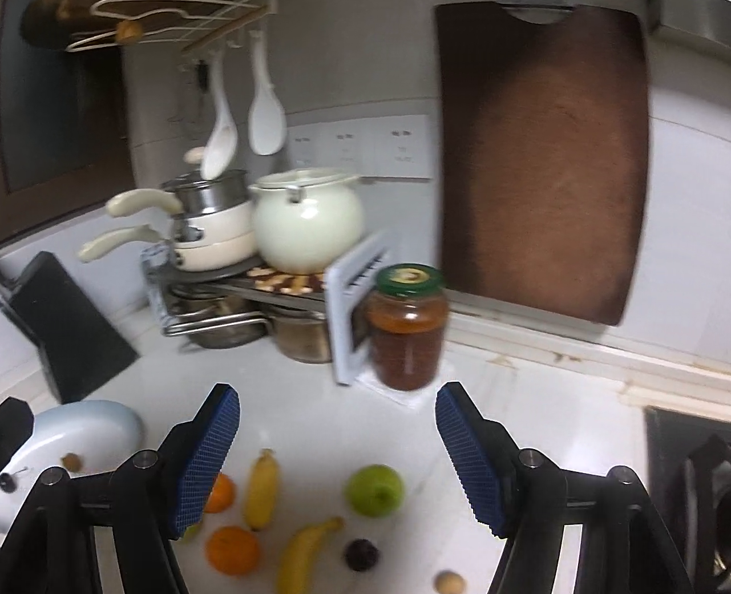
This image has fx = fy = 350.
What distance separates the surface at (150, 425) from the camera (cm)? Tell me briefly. Somewhere near 37.6 centimeters.
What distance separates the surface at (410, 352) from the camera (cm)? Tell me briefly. Somewhere near 40.4 centimeters.
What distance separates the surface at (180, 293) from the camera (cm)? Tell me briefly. Somewhere near 51.1 centimeters.
